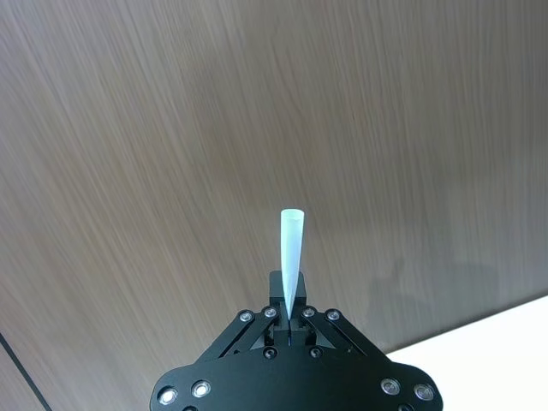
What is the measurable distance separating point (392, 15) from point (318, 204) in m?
0.178

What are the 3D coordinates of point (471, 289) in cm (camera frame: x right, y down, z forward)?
(23.5, 9.8, 39.7)

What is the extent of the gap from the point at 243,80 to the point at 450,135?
0.209m

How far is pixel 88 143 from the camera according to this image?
0.281 metres

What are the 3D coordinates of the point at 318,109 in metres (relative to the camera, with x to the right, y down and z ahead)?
(0.041, -0.088, 0.304)

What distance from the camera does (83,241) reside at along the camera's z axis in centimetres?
30.6

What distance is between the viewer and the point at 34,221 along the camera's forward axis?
29.3 centimetres

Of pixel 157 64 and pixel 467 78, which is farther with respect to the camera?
pixel 467 78

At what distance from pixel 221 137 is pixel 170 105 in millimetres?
49

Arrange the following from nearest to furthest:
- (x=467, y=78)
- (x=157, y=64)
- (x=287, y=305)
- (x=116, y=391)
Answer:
(x=287, y=305) → (x=157, y=64) → (x=467, y=78) → (x=116, y=391)

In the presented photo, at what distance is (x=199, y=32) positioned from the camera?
10.56 inches

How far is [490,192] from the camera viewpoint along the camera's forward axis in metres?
0.359

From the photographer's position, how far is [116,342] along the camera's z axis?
34.3 cm

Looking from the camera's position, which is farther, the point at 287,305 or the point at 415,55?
the point at 415,55

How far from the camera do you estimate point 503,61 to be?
31.5cm

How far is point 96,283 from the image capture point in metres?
0.320

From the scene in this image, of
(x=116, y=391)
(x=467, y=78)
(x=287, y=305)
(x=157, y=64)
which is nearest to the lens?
(x=287, y=305)

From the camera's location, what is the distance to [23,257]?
301 mm

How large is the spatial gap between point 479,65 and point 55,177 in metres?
0.395

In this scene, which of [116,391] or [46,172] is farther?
[116,391]

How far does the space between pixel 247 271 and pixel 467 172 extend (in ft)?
0.817

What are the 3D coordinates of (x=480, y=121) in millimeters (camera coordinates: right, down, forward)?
(206, -85, 331)

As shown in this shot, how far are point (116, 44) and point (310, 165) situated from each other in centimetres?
19.0
